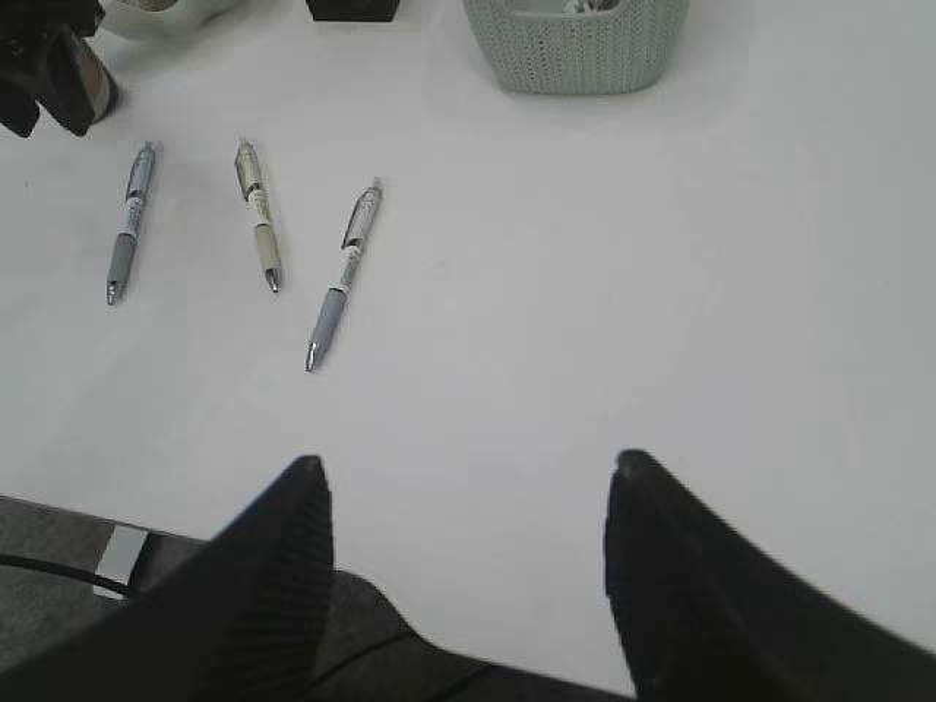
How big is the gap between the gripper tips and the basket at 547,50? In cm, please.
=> about 40.6 centimeters
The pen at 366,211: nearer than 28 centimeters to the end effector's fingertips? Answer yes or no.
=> no
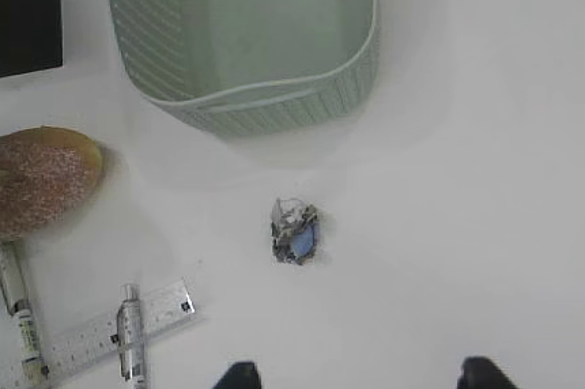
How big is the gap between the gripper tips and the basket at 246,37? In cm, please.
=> about 39.9 centimeters
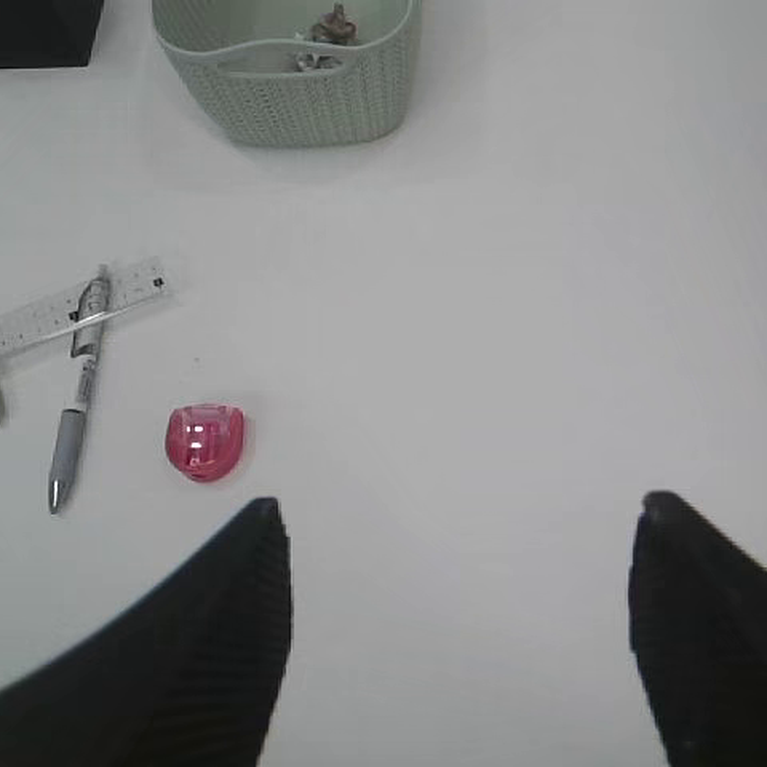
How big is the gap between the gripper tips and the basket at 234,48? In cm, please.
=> about 37.2 centimeters
